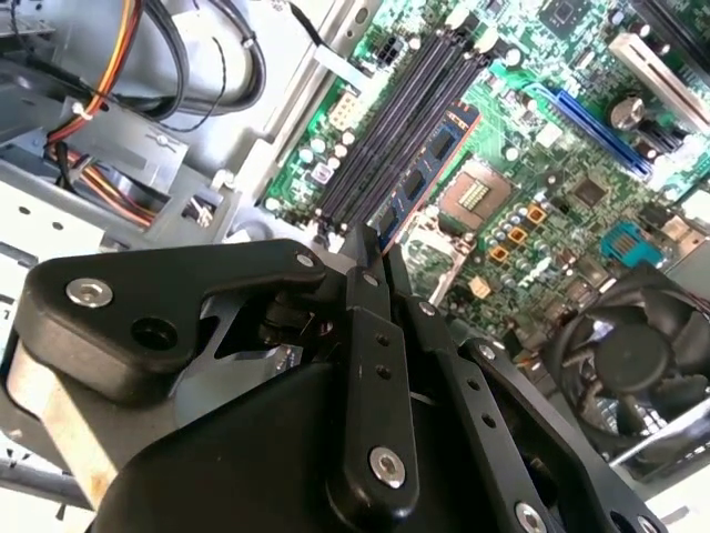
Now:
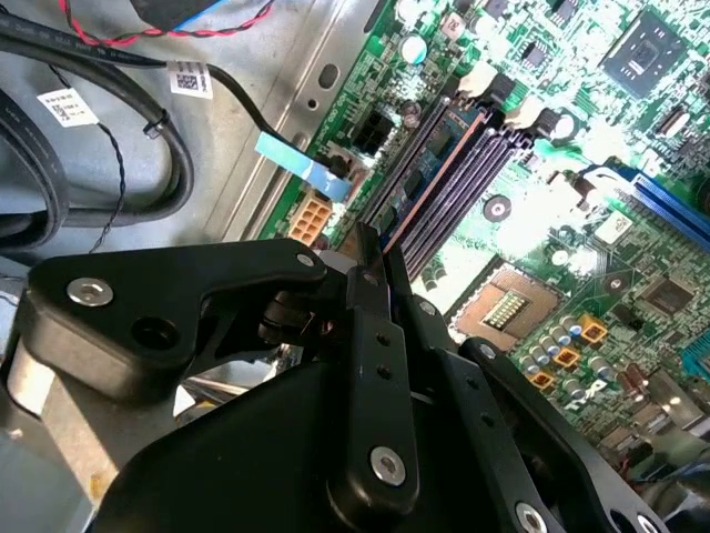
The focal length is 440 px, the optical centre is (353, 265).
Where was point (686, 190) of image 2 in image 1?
[597, 109]
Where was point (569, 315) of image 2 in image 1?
[520, 203]
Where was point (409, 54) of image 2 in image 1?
[415, 2]
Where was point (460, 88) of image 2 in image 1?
[446, 22]
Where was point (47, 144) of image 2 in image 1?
[183, 46]
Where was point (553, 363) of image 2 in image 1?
[507, 239]
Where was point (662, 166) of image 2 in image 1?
[580, 89]
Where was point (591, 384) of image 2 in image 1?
[537, 265]
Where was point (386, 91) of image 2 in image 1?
[399, 26]
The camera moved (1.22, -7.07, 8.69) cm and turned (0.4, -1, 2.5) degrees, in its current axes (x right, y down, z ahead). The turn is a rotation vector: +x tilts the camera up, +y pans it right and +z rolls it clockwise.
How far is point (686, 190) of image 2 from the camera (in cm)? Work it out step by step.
Match in image 1: (597, 109)
Lens distortion: small
With the camera's turn undone = (597, 109) rotated by (-0.4, 1, -2.5) degrees = (599, 100)
Parallax in y = 100 - 190 = -90 px
Pixels from centre = 100 - 265 = -165 px
Depth = (focal length * move down - pixels from centre * move ahead) / parallax = (440 * (-7.07) - (-165) * 8.69) / (-90) = (-3110.8 - (-1433.85)) / (-90) = -1676.95 / (-90) = 18.6 cm
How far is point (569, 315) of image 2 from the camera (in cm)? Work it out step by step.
Match in image 1: (520, 203)
Lens distortion: small
With the camera's turn undone = (520, 203) rotated by (-0.4, 1, -2.5) degrees = (526, 198)
Parallax in y = 198 - 315 = -117 px
Pixels from centre = 198 - 265 = -67 px
Depth = (focal length * move down - pixels from centre * move ahead) / parallax = (440 * (-7.07) - (-67) * 8.69) / (-117) = (-3110.8 - (-582.23)) / (-117) = -2528.57 / (-117) = 21.6 cm
